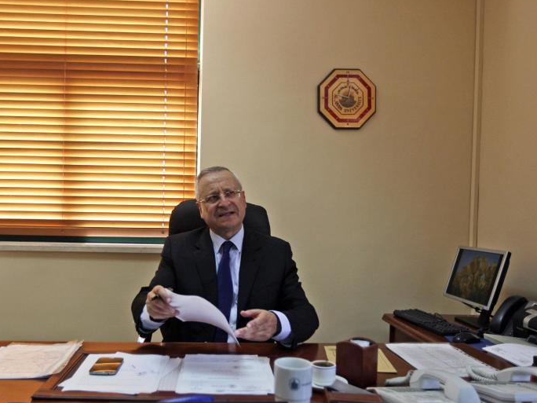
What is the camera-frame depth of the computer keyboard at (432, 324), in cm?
223.8
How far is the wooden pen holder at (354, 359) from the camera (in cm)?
112.3
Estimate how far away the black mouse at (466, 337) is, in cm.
196.5
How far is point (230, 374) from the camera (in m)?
1.154
